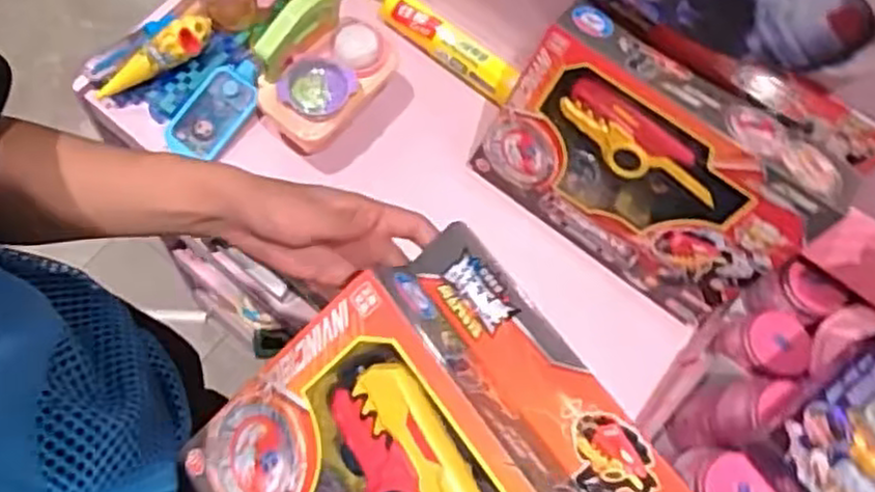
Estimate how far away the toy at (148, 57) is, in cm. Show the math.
Opposite edges: (109, 97), (205, 15)
Physical span ≈ 13.4 cm
Span in the image = sqrt((205 - 109)^2 + (97 - 15)^2) = 126 px
Focal length ≈ 750 px
Depth = focal length * physical span / span in the image = 750 * 13.4 / 126 = 79.8 cm
